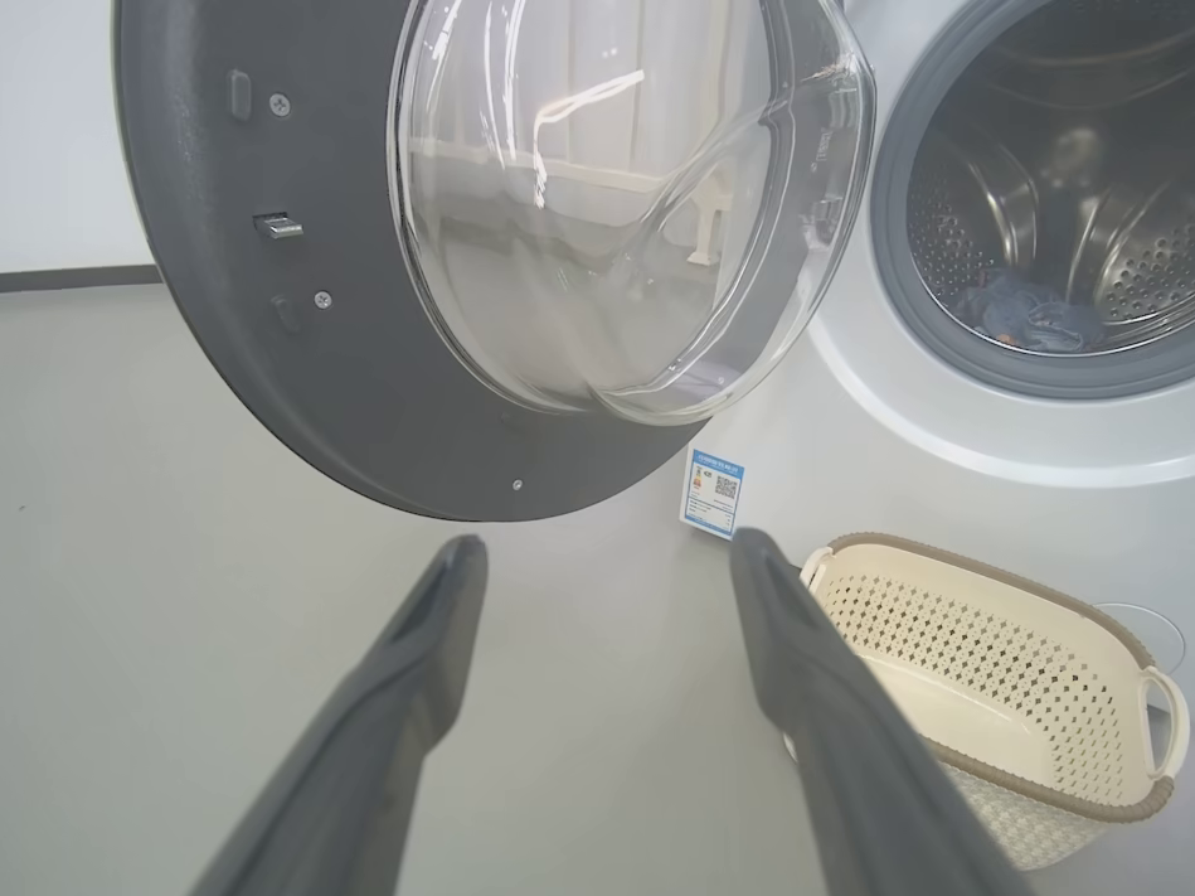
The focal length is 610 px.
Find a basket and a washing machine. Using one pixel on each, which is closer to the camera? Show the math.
Basket: at (1014, 672), depth ≈ 57.4 cm
Washing machine: at (1031, 218), depth ≈ 70.5 cm
Compare the depths: 57.4 < 70.5
Answer: basket
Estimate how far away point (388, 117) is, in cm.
24.0
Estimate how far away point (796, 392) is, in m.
0.60
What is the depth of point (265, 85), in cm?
20.0
